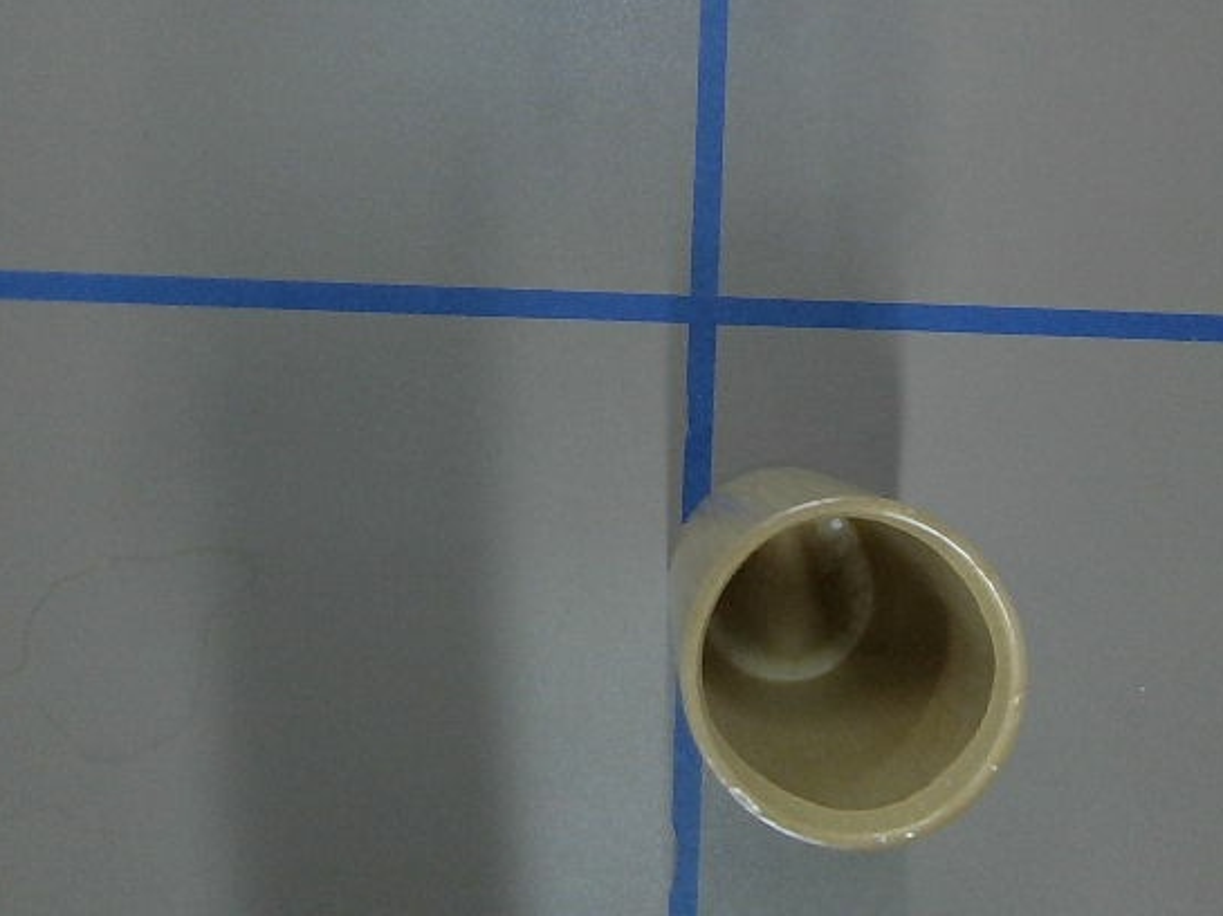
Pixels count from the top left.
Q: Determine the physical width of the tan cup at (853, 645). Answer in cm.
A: approx. 8.2cm
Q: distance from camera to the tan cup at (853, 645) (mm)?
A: approx. 360mm
